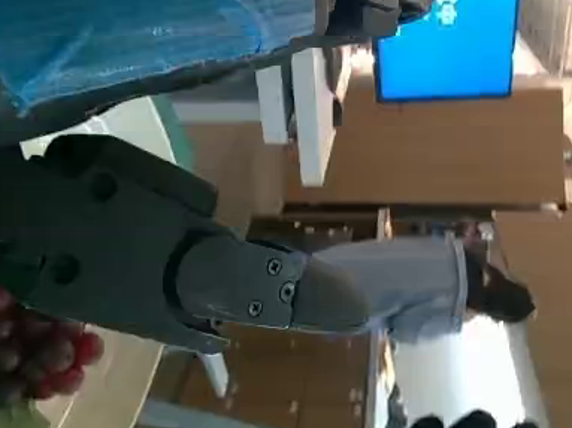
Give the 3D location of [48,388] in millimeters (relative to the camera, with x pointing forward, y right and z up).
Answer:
(331, -127, -94)

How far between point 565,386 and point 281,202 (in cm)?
162.2

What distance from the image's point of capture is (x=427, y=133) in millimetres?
3096

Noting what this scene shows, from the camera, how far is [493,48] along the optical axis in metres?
1.294

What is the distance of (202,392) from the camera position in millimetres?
2486

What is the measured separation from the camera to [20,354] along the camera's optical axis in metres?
0.318

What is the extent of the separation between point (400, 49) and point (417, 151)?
1.824 m

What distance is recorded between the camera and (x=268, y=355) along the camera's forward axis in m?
2.647

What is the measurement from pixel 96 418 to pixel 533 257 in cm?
304.8

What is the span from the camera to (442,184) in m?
3.115

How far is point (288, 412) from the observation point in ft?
7.855

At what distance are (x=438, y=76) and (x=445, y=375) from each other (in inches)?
66.84

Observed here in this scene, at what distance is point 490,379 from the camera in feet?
8.512

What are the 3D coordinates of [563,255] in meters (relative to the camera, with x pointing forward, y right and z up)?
(3.061, 1.501, -0.227)

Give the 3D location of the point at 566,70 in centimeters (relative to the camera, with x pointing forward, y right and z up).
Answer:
(476.8, 240.5, 122.7)

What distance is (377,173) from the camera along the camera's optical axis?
310.4cm

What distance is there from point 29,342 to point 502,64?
1250 mm
